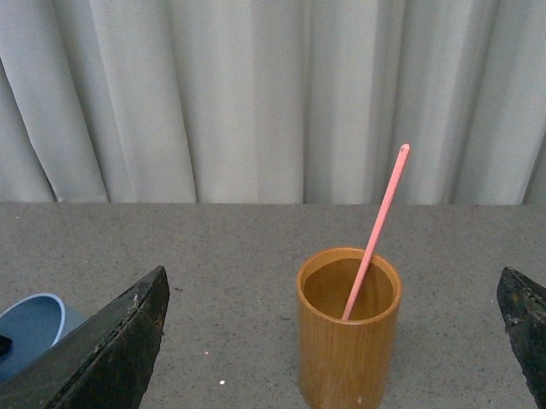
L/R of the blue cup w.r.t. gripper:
Left.
